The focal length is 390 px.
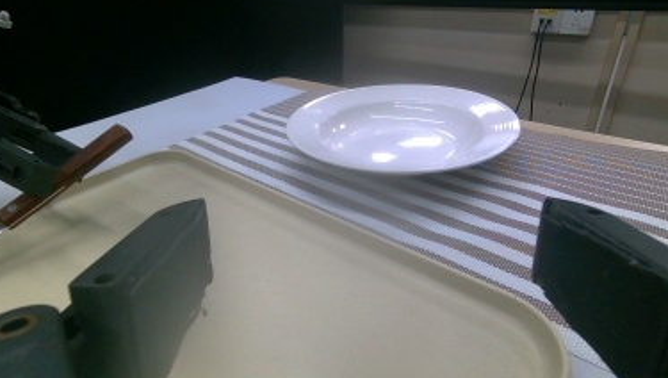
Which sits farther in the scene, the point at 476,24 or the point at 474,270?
the point at 476,24

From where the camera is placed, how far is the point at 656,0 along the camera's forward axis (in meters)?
0.82

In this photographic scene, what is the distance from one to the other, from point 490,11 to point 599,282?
4.906ft

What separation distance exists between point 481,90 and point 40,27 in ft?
4.39

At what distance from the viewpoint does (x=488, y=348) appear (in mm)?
184

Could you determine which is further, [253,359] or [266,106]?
[266,106]

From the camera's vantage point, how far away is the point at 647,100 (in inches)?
47.40

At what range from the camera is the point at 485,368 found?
0.18m

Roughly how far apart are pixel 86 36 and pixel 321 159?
71.0 centimetres

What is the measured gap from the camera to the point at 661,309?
0.204ft

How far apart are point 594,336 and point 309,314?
0.15 m

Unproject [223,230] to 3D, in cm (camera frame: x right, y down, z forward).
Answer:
(-8.1, 3.1, 28.3)

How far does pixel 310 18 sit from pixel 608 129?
41.82 inches

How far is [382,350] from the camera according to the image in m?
0.19

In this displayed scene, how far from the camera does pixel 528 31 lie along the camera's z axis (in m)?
1.30

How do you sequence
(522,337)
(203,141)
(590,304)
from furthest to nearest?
(203,141), (522,337), (590,304)

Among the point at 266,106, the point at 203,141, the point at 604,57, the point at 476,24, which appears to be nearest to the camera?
the point at 203,141

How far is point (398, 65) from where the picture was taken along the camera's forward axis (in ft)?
5.32

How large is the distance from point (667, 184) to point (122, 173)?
0.47m

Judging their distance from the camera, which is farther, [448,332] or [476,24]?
[476,24]

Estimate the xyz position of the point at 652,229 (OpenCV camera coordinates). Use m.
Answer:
(0.213, 0.027, 0.256)

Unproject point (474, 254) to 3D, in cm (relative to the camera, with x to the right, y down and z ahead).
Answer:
(9.0, 4.2, 24.7)

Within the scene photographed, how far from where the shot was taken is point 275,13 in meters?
1.12
